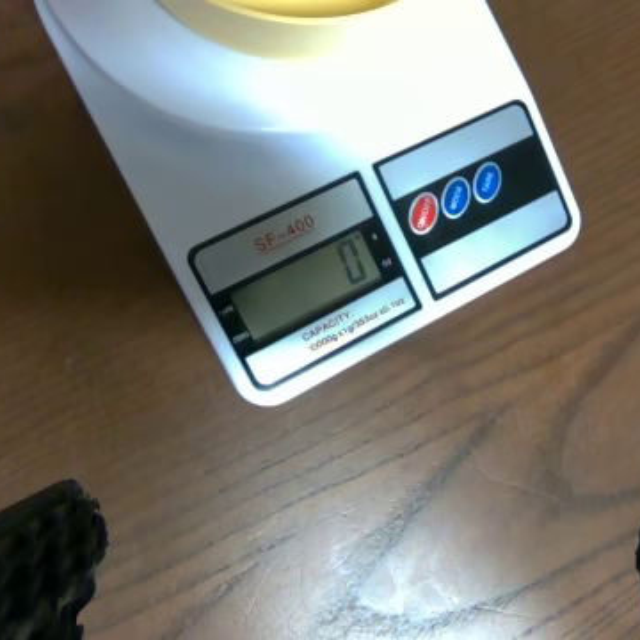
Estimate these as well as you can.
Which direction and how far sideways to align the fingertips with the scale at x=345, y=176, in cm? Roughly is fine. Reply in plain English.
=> The lateral offset of the scale at x=345, y=176 from the gripper fingertips is 1 centimetre left.
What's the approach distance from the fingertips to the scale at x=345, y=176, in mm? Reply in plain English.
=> Projected onto the approach axis, the distance from the fingertips to the scale at x=345, y=176 comes to 138 millimetres.
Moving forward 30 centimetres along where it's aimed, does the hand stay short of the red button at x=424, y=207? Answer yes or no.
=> No
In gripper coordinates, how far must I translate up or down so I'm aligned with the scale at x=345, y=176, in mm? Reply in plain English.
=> For the arm to point straight at the scale at x=345, y=176, its up/down shift in the gripper's own frame is 27 millimetres up.
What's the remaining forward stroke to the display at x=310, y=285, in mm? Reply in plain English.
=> Looking down the gripper's axis, the fingertips are behind the display at x=310, y=285 by 119 millimetres.
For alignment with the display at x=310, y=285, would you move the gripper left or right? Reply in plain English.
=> The display at x=310, y=285 is positioned to the gripper's left.
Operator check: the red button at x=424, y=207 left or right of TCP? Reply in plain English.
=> Horizontally, the red button at x=424, y=207 is offset from the gripper to the right.
